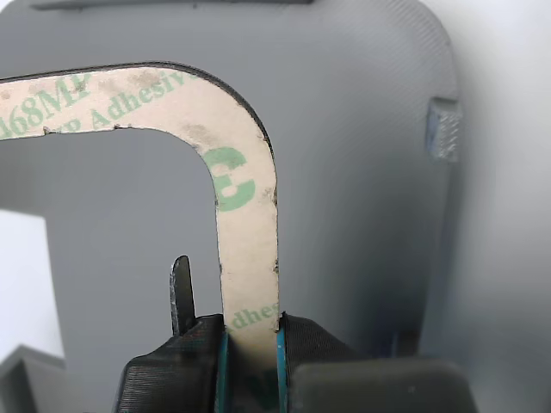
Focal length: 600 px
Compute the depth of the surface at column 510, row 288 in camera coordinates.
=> 0.231 metres
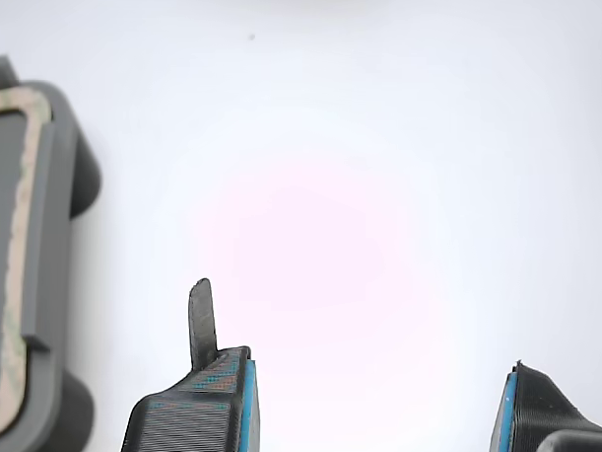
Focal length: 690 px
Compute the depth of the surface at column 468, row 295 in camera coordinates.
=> 0.298 metres
